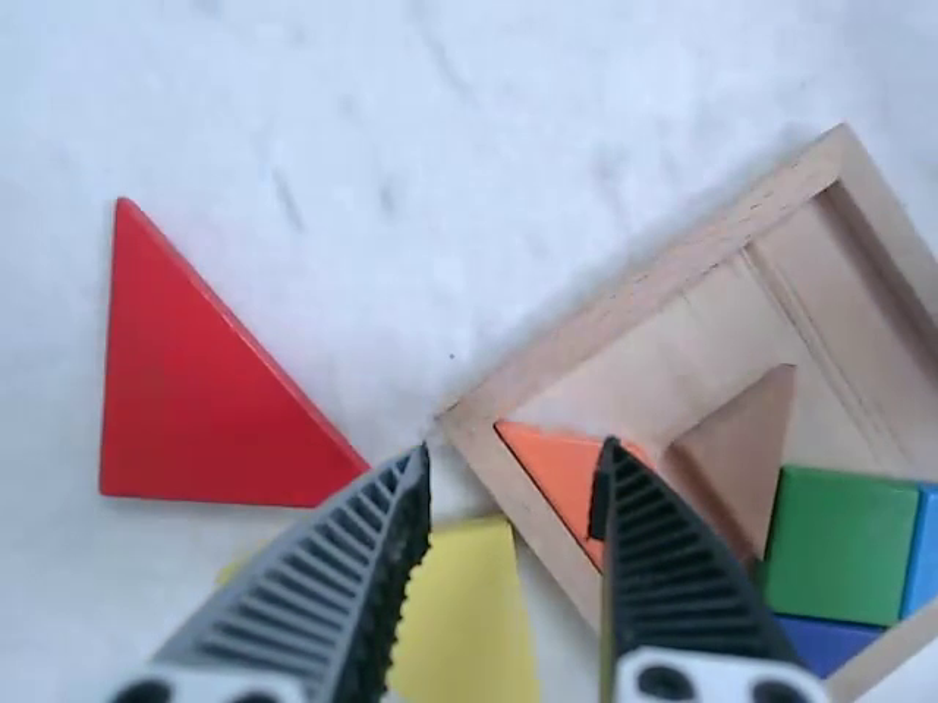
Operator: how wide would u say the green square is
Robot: About 3.4 centimeters
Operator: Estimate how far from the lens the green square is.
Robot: About 16.2 centimeters
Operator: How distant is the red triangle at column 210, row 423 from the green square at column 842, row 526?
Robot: About 15.3 centimeters
